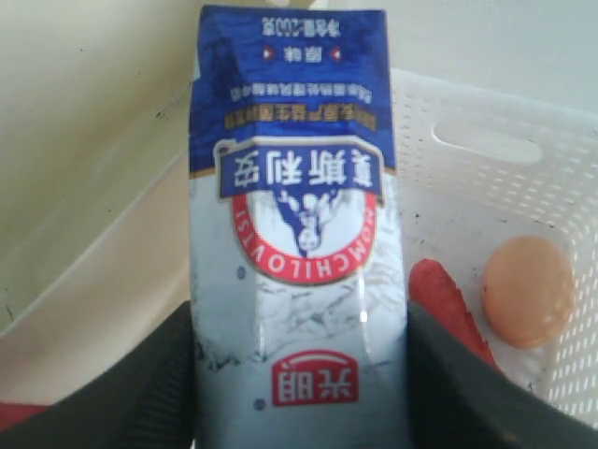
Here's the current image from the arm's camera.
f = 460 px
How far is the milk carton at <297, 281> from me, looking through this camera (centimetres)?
9.0 centimeters, roughly.

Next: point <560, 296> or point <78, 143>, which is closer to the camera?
Point <560, 296> is closer to the camera.

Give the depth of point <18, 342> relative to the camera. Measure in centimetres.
Roughly 13.7 centimeters from the viewpoint.

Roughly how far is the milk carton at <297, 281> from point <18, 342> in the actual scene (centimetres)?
Just about 9.8 centimeters.

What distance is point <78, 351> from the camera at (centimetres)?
Roughly 16.8 centimeters.

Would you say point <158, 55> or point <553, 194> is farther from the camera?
Point <158, 55> is farther.

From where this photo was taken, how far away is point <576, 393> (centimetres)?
I'd say 19.7 centimeters.

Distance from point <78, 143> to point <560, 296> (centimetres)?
I'd say 31.0 centimeters.

